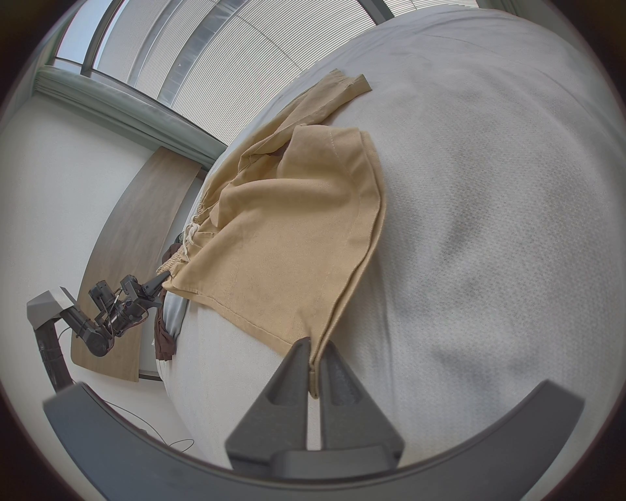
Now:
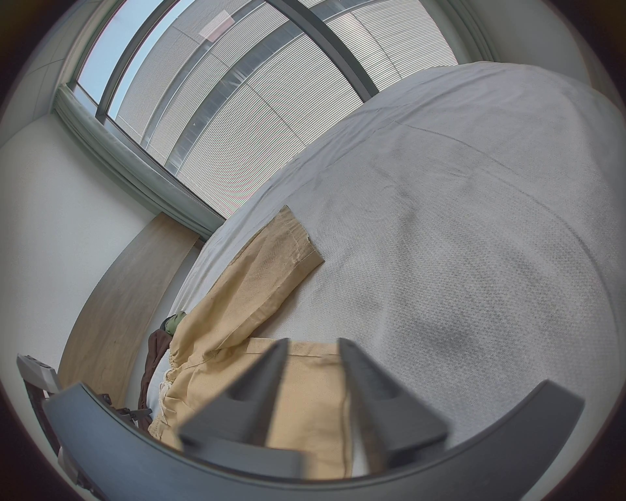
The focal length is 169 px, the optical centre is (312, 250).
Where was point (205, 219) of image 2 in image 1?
[207, 146]
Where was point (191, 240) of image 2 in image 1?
[193, 170]
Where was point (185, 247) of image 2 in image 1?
[188, 177]
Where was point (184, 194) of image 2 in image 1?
[183, 123]
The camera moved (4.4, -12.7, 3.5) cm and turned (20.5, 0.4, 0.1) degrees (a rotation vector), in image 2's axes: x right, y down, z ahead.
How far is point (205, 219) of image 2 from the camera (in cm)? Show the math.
Same point in image 1: (207, 146)
Lens distortion: too large to triangulate
Depth by eye ≈ 117.7 cm
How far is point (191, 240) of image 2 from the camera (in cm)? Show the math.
Same point in image 1: (193, 170)
Lens distortion: too large to triangulate
Depth by eye ≈ 118.2 cm
